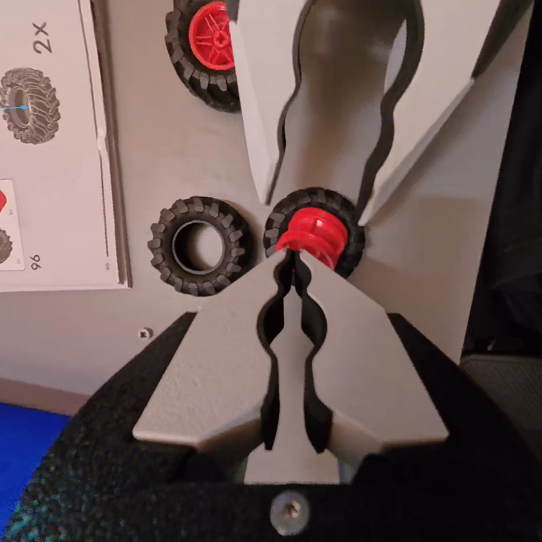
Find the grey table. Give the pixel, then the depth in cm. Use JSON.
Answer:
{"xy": [163, 158], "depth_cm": 20.2}

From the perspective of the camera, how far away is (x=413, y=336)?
0.085m

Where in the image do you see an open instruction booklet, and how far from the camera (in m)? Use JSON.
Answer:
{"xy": [7, 107], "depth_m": 0.203}

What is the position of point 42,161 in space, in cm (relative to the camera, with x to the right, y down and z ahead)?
(-13.1, -6.2, 20.5)

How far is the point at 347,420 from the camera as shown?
65 mm

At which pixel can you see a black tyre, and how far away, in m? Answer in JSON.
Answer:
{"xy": [350, 260], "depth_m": 0.172}

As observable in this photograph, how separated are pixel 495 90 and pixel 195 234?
0.619 feet

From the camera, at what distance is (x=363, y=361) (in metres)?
0.079

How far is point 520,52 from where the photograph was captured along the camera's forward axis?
0.579 ft

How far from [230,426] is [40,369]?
0.213 metres

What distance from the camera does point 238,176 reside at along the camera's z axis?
19.9 centimetres

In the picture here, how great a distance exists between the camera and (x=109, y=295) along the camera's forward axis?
213 millimetres

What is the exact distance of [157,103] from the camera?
0.654ft

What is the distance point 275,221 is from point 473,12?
10.8 cm

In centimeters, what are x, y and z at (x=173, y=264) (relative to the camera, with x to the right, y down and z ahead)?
(-5.2, -0.3, 18.3)

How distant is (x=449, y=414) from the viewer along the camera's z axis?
0.214ft

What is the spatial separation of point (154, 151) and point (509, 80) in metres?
0.205

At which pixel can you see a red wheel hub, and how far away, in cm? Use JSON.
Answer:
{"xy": [314, 232], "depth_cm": 15.6}
